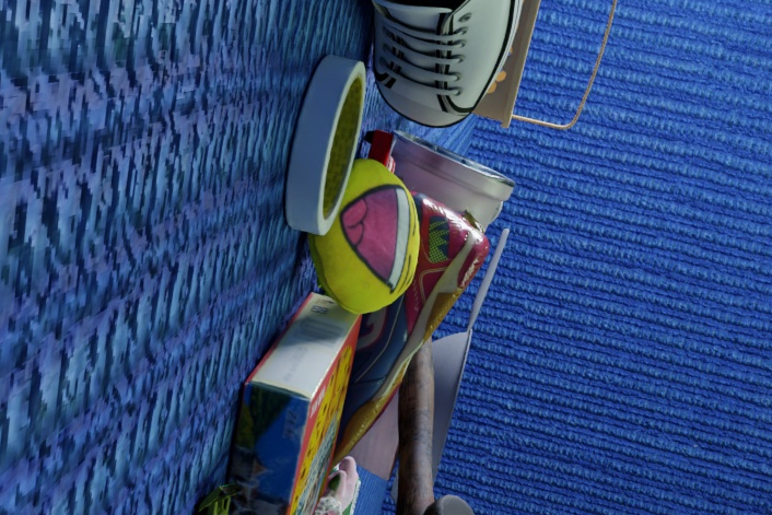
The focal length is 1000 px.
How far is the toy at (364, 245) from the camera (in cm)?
61.7
